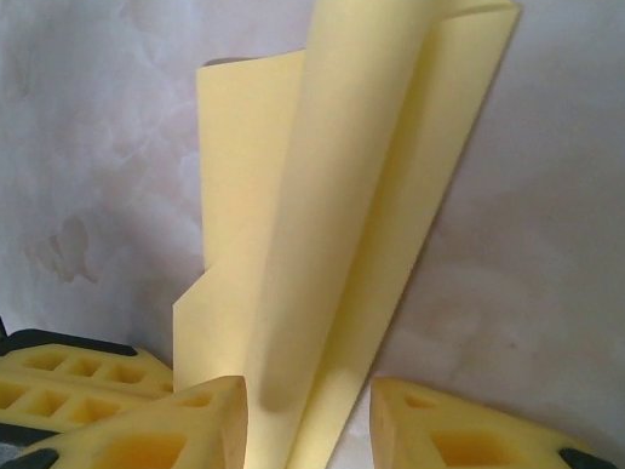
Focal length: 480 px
Query: How far back is point (x=268, y=290) relative to point (x=459, y=133), as seen by the camera?
a: 0.015 meters
b: 0.008 meters
c: 0.028 meters
Result: c
Query: Going by depth from the camera, is point (x=218, y=50) the nearer one relative to point (x=57, y=453)?
a: Yes
b: No
Result: b
Query: Estimate depth: point (x=233, y=359).
a: 0.124 meters
b: 0.295 meters
c: 0.191 meters
d: 0.455 meters
Result: a
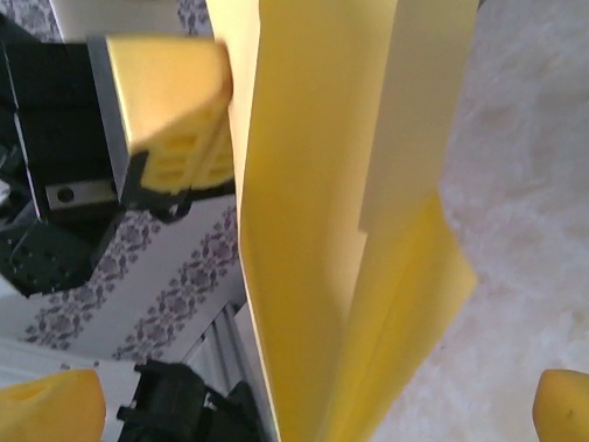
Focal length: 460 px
Query: How far back is point (x=155, y=387) relative to point (x=559, y=212), as seen by the camera?
a: 0.172 meters
b: 0.079 meters
Result: b
Query: Going by depth from the camera, is point (x=0, y=402) the nearer one relative to point (x=511, y=425)?
a: Yes
b: No
Result: a
Query: Estimate depth: point (x=76, y=413).
a: 0.051 meters
b: 0.086 meters
Result: b
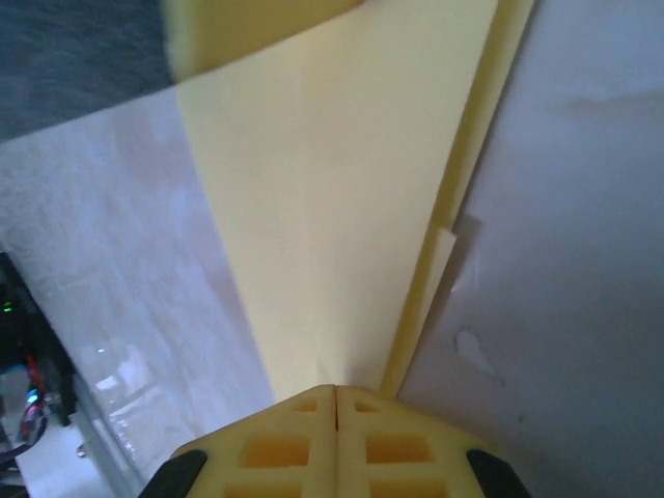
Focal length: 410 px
Query: How far back is point (x=126, y=435) relative to point (x=445, y=343), as seen by the camera?
a: 0.766 meters
b: 0.354 meters
c: 0.163 meters
d: 0.075 meters
Result: c
Query: Going by depth from the camera, is point (x=463, y=154) the nearer one relative to point (x=342, y=225)?
a: Yes
b: No
Result: a
Query: Estimate depth: point (x=66, y=380).
a: 0.111 meters
b: 0.186 meters
c: 0.066 meters
d: 0.312 meters
Result: d
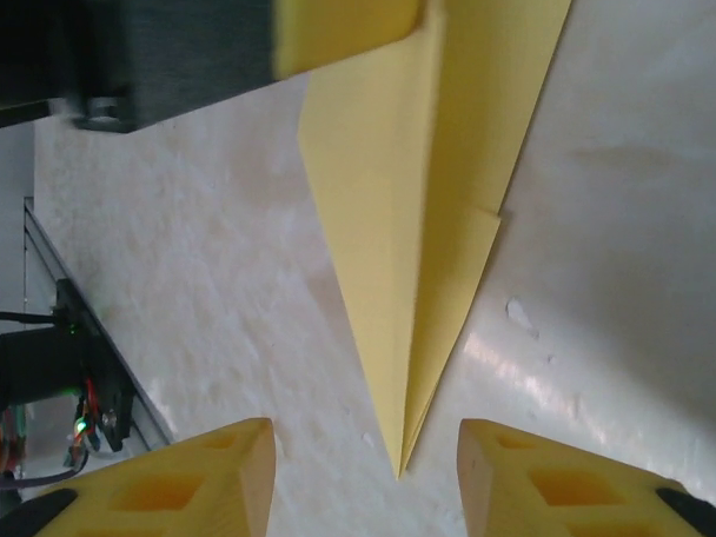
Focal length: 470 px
Query: Going by depth from the camera, is point (x=402, y=92) the nearer one relative to point (x=643, y=270)?
a: Yes
b: No
Result: b
Query: Estimate depth: point (x=254, y=258).
a: 1.034 meters
b: 0.221 meters
c: 0.478 meters
Result: b
